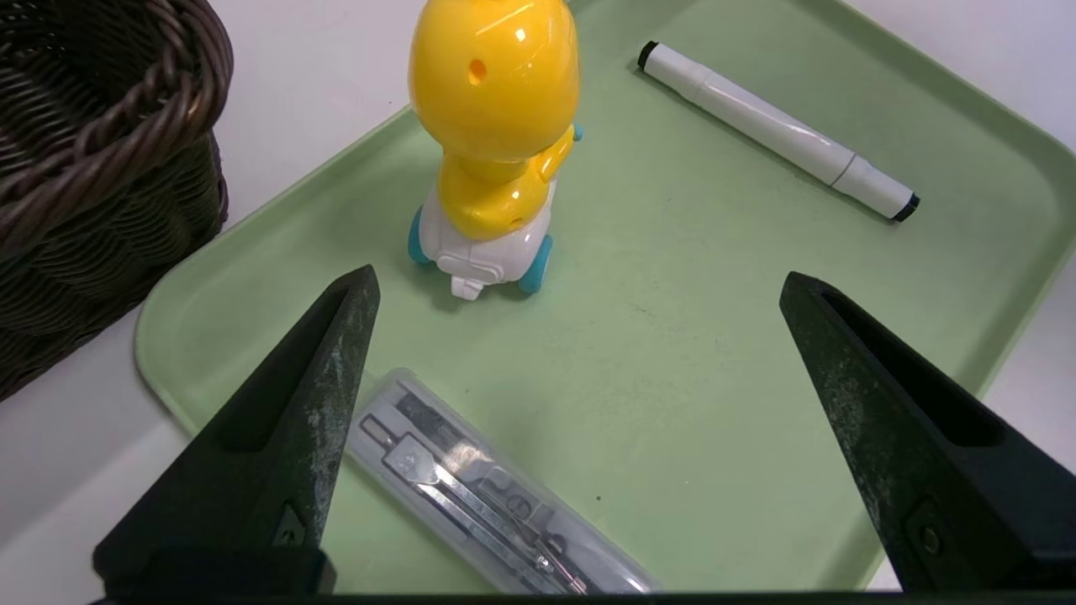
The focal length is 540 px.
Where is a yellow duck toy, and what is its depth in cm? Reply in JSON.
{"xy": [494, 47], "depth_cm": 13.5}
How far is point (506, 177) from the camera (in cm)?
18.4
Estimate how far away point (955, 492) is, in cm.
7.1
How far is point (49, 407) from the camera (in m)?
0.204
